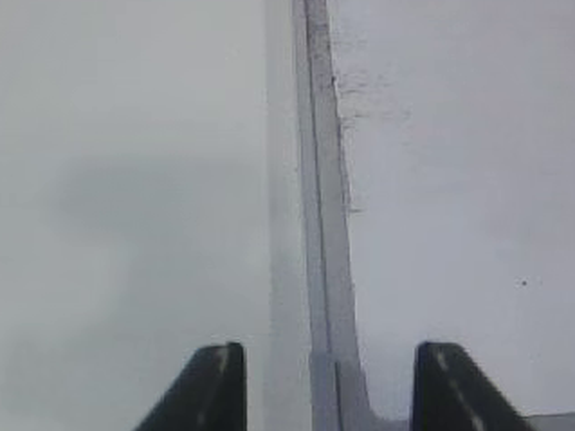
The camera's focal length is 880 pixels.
Where in the image can you see a white table?
Answer: [6, 132]
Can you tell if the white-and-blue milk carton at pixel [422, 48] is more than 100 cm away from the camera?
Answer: There isn't a white-and-blue milk carton in this view.
